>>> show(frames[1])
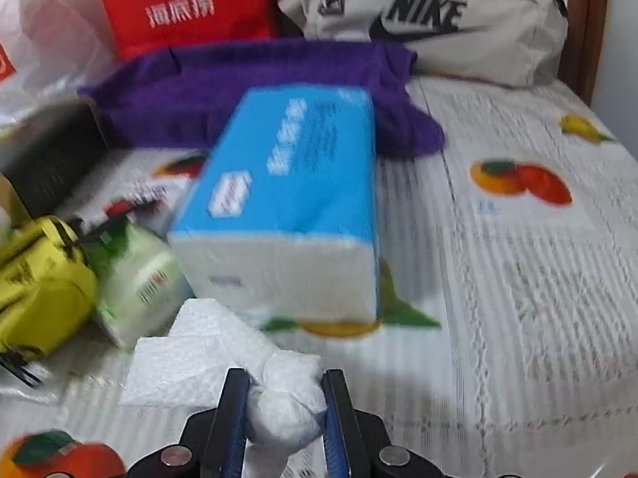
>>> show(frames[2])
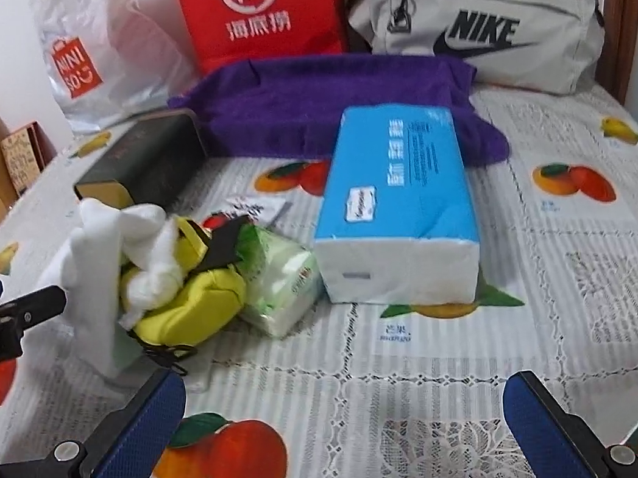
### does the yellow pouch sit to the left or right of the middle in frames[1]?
Left

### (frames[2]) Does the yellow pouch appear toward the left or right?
Left

